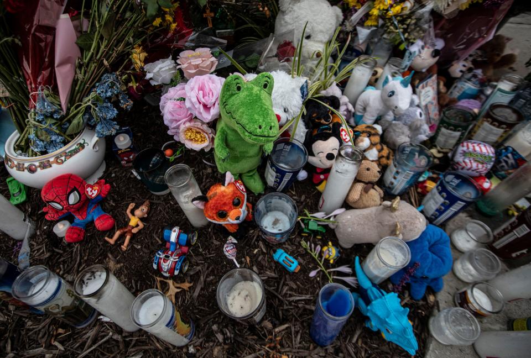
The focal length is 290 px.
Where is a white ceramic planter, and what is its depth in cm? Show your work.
Location: (58, 160)
Edges: (5, 167), (104, 154)
Size in the image = sqrt((104 - 5)^2 + (167 - 154)^2) = 100 px
Real size: about 22.2 cm
Distance from the camera = focal length * real size / size in the image = 290 * 22.2 / 100 = 64.4 cm
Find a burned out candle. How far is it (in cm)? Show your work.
Location: (106, 295)
Edges: (82, 270), (138, 329)
Size in the image = sqrt((138 - 82)^2 + (329 - 270)^2) = 81 px
Real size: about 13.7 cm
Distance from the camera = focal length * real size / size in the image = 290 * 13.7 / 81 = 49.0 cm
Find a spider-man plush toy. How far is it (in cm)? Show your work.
Location: (76, 204)
Edges: (45, 184), (113, 226)
Size in the image = sqrt((113 - 45)^2 + (226 - 184)^2) = 80 px
Real size: about 17.9 cm
Distance from the camera = focal length * real size / size in the image = 290 * 17.9 / 80 = 64.9 cm
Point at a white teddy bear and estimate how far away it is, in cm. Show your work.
Location: (287, 100)
Edges: (277, 70), (303, 142)
Size in the image = sqrt((303 - 277)^2 + (142 - 70)^2) = 77 px
Real size: about 17.5 cm
Distance from the camera = focal length * real size / size in the image = 290 * 17.5 / 77 = 65.9 cm
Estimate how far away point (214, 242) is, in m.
0.664
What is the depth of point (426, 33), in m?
0.884
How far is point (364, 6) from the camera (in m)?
0.829
